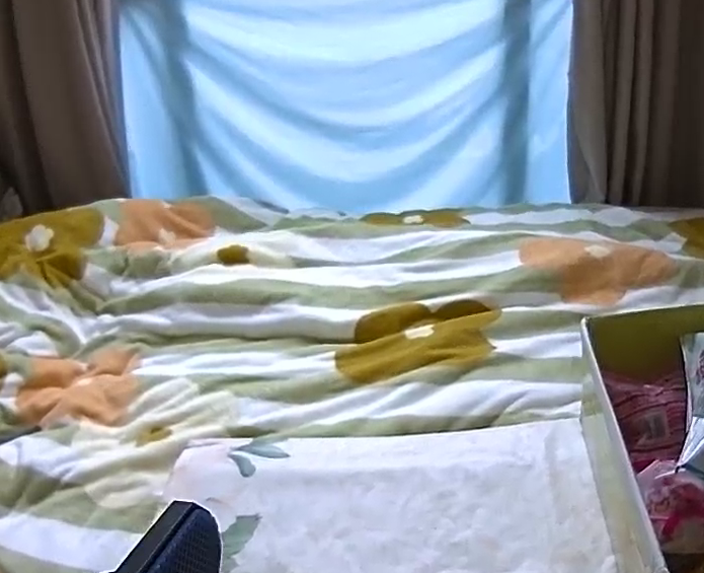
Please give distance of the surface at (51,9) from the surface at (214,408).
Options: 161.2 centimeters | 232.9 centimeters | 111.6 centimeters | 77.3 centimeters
111.6 centimeters
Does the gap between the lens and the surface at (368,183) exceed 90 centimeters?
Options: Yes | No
Yes
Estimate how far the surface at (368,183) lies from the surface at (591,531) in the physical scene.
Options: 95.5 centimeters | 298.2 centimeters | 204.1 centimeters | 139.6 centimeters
139.6 centimeters
